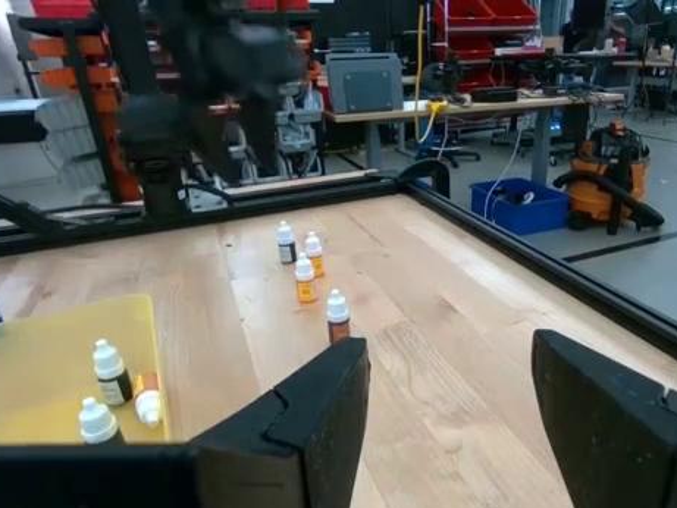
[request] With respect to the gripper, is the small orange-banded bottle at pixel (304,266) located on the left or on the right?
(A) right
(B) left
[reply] B
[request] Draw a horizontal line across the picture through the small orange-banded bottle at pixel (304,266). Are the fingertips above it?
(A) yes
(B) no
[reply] B
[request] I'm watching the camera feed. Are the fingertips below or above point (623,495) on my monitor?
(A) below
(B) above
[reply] B
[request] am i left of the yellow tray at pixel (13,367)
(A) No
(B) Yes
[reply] A
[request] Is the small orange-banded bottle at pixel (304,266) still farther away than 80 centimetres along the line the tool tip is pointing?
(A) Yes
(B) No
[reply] B
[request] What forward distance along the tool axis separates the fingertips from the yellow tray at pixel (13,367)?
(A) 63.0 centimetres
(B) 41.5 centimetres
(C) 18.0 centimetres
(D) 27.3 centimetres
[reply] C
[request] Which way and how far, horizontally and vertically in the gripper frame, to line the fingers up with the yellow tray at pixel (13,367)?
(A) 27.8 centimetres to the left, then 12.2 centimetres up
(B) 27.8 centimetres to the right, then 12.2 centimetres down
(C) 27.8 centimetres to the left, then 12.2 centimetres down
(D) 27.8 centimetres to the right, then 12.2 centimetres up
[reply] C
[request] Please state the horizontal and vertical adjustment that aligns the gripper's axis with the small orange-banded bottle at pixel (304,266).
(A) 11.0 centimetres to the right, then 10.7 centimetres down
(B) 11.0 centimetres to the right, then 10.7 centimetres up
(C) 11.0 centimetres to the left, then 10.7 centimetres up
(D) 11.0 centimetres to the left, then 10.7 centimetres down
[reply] D
